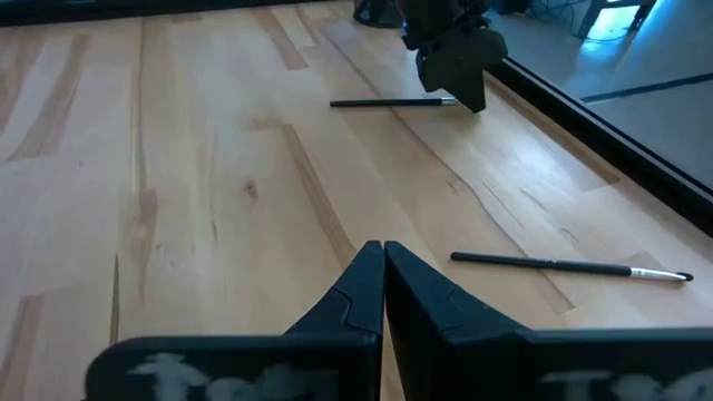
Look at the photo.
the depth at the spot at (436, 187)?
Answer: It's roughly 26.1 cm from the lens.
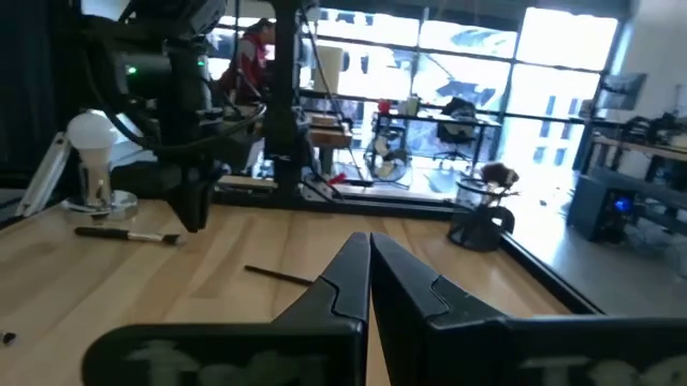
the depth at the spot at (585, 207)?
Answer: It's roughly 298.1 cm from the lens.
